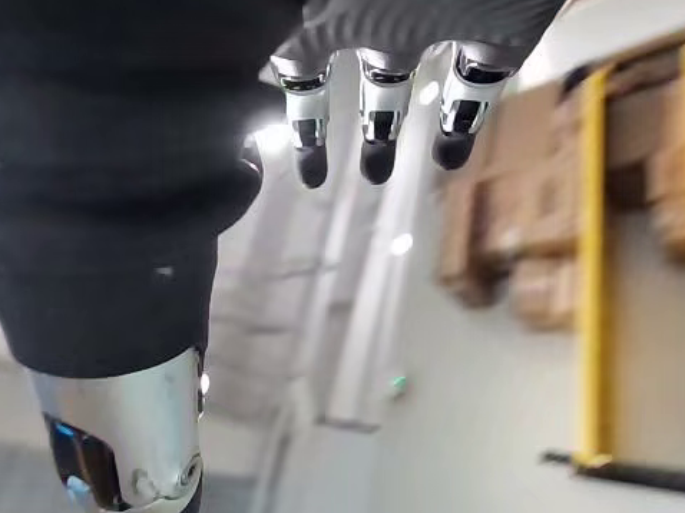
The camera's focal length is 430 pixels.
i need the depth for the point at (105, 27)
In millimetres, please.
About 42mm from the camera.

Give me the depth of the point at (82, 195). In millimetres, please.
Its depth is about 50mm.

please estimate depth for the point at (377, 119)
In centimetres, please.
That's 16.3cm.

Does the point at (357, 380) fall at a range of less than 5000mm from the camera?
yes

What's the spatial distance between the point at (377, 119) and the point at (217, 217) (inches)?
About 4.3in apart.

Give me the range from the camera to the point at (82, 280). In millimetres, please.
That's 61mm.

